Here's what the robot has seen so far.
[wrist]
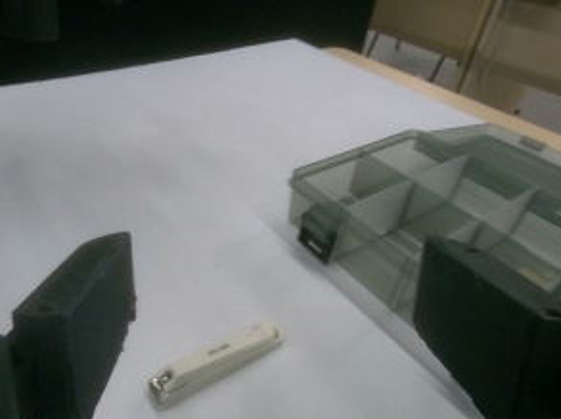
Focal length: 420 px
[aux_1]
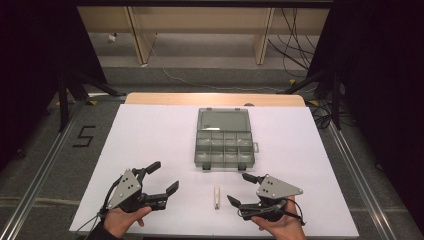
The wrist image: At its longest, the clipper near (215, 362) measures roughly 69 mm.
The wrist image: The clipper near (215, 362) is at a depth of 199 mm.
